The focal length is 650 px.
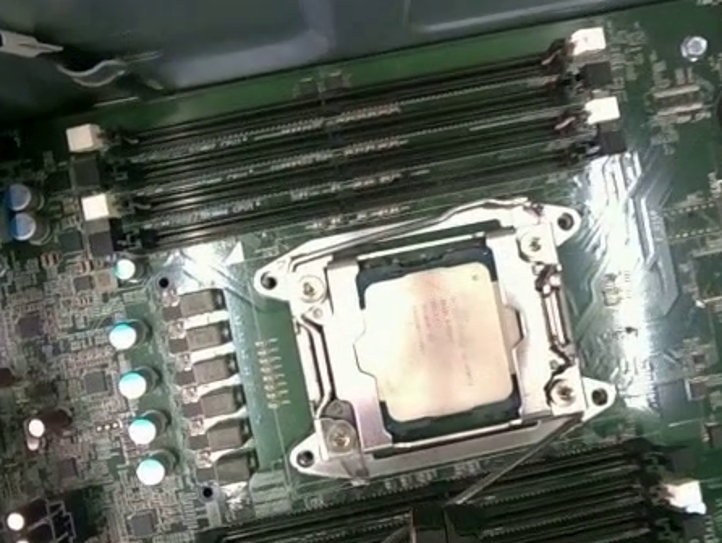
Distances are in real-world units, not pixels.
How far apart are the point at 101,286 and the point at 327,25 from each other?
4.03 inches

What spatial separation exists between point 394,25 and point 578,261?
91mm

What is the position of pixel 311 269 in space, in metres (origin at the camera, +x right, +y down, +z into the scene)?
(-0.015, 0.000, 0.196)

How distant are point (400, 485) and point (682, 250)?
116 mm

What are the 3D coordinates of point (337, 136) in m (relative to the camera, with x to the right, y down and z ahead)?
(-0.007, -0.041, 0.197)

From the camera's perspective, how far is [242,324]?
0.657 feet

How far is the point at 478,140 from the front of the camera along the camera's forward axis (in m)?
0.196

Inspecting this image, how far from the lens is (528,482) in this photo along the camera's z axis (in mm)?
195

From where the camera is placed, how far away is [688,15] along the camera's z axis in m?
0.199

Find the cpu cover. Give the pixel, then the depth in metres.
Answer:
(326,359), 0.195 metres

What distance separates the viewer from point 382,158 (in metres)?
0.197

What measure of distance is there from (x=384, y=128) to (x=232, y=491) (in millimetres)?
121

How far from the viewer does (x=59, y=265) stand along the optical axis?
0.663 feet

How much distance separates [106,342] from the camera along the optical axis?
20.1cm

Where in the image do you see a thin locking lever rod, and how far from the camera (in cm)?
[499, 475], 19.6 cm

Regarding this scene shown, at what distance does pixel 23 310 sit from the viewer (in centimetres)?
20.2
